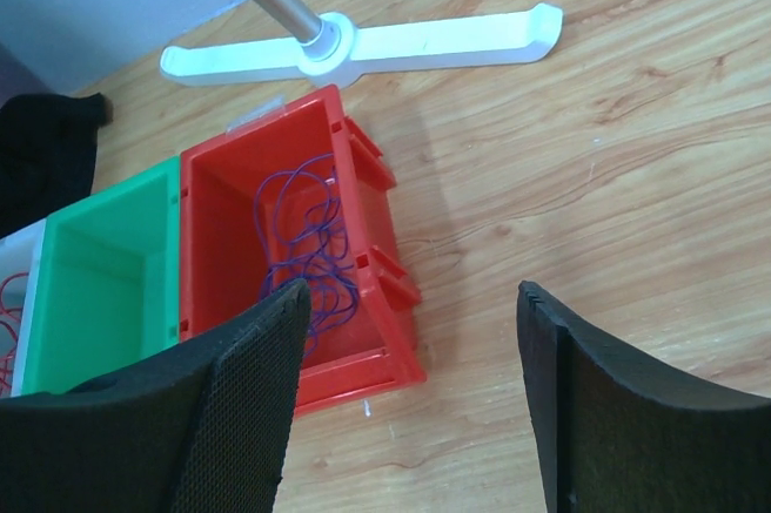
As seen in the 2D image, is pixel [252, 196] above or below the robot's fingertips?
above
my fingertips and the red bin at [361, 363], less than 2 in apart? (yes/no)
no
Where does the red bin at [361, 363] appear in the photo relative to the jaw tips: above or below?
below
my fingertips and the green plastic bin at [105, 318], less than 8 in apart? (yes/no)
no
